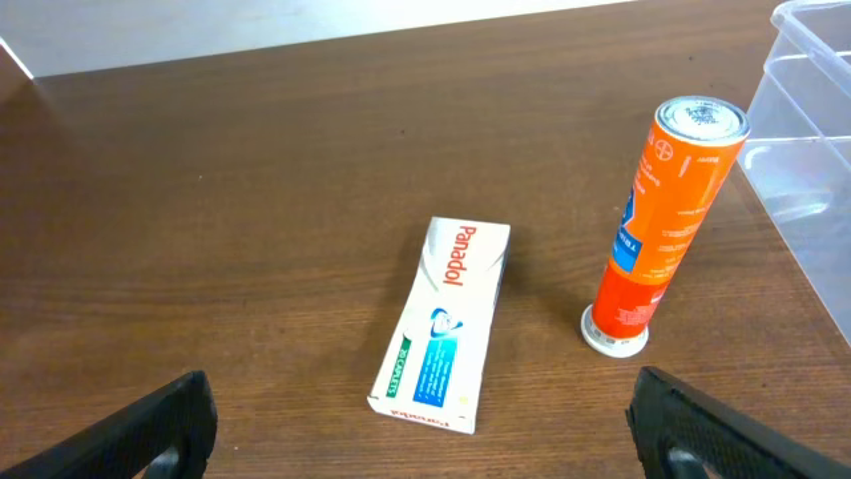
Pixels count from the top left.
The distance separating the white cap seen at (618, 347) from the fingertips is 17 cm.
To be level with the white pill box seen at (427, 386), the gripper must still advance 8 cm.
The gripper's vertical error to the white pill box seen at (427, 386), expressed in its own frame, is 8 cm down.
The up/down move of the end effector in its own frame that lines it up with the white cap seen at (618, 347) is 8 cm down.
